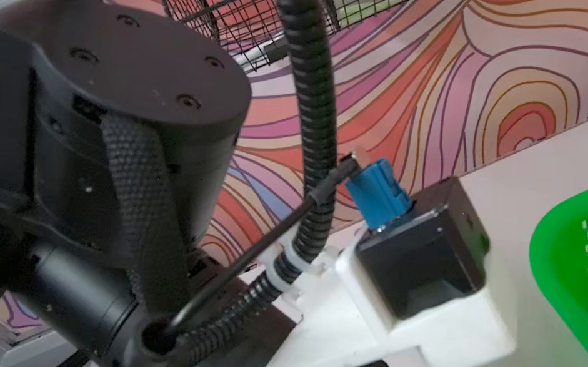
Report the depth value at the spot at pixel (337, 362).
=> I'd estimate 12.6 centimeters.
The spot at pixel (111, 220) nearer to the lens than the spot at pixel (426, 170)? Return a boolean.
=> true
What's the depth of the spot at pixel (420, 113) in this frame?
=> The spot at pixel (420, 113) sits about 57.5 centimeters away.
